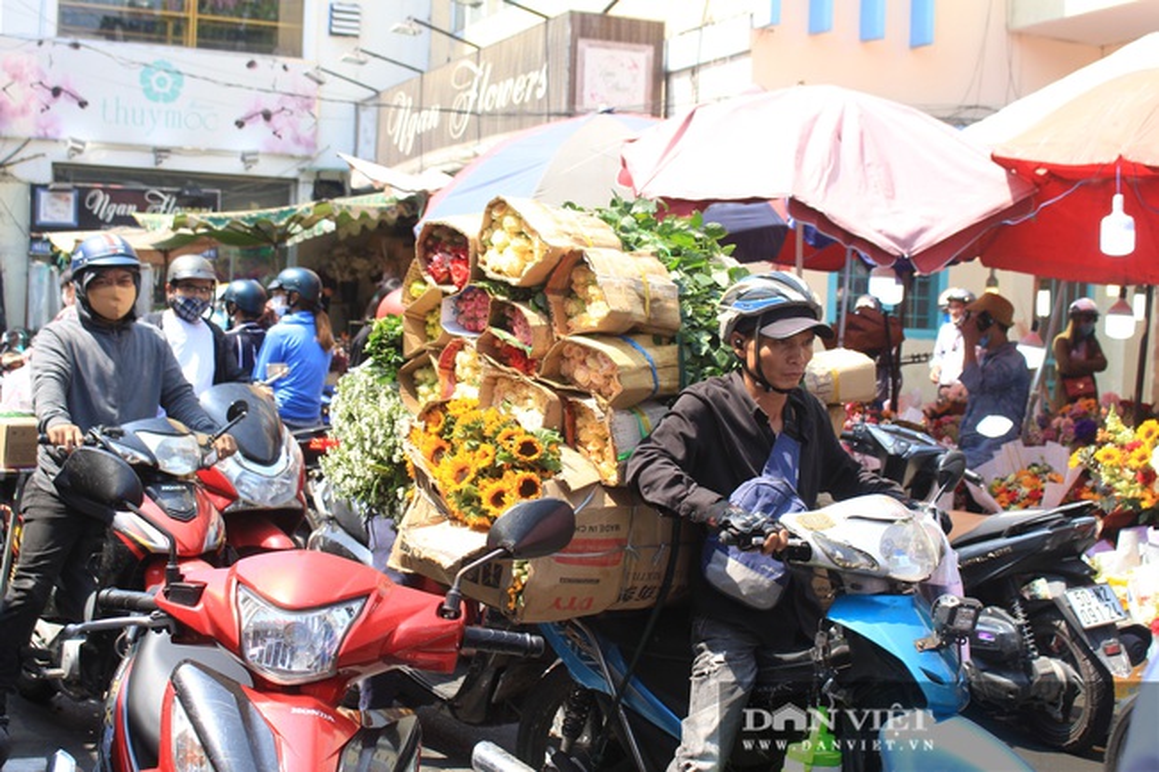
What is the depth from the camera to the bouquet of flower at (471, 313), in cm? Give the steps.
Edge pixels: (472, 285), (472, 333)
Real size across the view: about 18.1 cm
Size in pixels = 333 - 285 = 48 px
Focal length: about 1360 px
Distance = focal length * real size / size in pixels = 1360 * 18.1 / 48 = 512.8 cm
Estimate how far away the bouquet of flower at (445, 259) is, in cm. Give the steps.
Edge pixels: (445, 221), (445, 286)
Real size across the view: about 25.9 cm
Size in pixels = 286 - 221 = 65 px
Distance = focal length * real size / size in pixels = 1360 * 25.9 / 65 = 541.9 cm
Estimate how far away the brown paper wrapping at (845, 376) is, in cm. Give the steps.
Edge pixels: (803, 378), (877, 378)
Real size across the view: about 27.5 cm
Size in pixels = 877 - 803 = 74 px
Distance = focal length * real size / size in pixels = 1360 * 27.5 / 74 = 505.4 cm
